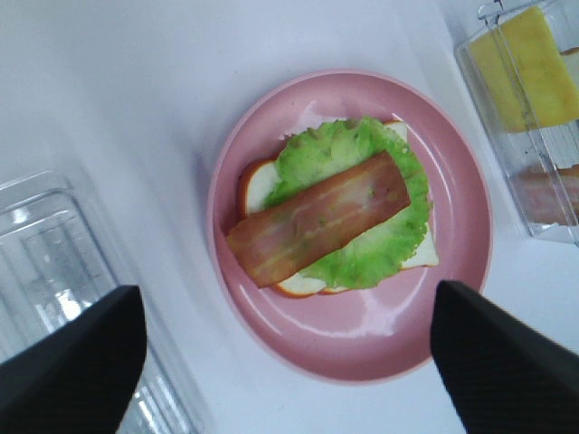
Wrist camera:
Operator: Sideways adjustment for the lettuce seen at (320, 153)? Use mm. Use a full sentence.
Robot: The TCP must translate sideways to align with the lettuce seen at (320, 153), by 24 mm to the right.
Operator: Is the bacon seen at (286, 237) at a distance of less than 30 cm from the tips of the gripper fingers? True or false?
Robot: true
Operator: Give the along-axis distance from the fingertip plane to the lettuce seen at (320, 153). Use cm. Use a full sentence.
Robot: Ignoring sideways offset, the lettuce seen at (320, 153) is ahead of the fingertips along the approach axis by 18.1 cm.
